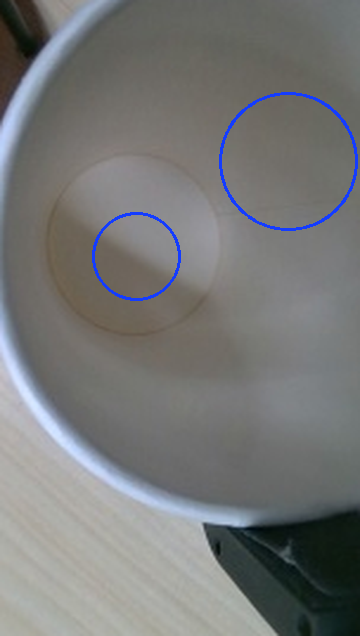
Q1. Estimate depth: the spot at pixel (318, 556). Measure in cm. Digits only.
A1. 6.8

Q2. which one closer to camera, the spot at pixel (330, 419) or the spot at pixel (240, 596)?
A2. spot at pixel (330, 419)

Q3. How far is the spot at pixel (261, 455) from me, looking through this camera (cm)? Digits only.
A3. 8.9

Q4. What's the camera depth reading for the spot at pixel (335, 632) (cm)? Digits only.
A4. 6.0

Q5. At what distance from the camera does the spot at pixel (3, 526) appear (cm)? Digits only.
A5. 21.7

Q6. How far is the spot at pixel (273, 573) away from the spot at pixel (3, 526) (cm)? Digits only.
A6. 18.1

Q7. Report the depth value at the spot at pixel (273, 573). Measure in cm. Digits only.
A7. 6.8

